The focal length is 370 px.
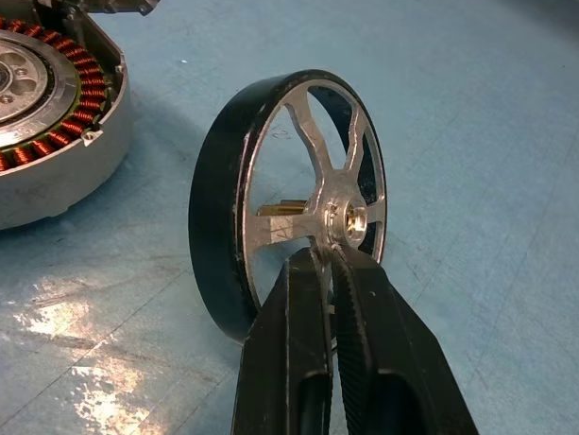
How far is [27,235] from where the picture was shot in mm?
125

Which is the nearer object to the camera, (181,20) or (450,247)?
(450,247)

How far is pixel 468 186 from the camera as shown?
198 mm

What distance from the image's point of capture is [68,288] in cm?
12.0

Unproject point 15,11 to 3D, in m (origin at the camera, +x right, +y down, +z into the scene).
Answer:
(-0.107, -0.080, 0.141)

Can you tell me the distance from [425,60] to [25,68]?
0.232 m

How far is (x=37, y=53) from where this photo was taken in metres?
0.131

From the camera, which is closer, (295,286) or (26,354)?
(295,286)

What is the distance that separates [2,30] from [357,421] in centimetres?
17.2

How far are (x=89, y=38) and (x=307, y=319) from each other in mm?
140

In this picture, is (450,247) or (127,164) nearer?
(127,164)

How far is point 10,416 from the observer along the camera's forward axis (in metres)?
0.099

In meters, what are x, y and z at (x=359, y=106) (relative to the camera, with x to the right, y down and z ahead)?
(0.023, -0.037, 0.123)

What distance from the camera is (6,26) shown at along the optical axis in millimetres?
137

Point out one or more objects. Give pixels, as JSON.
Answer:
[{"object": "spoked rotor", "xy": [295, 196]}]

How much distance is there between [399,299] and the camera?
0.247 ft

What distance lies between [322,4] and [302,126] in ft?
0.645

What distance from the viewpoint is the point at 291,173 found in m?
0.171
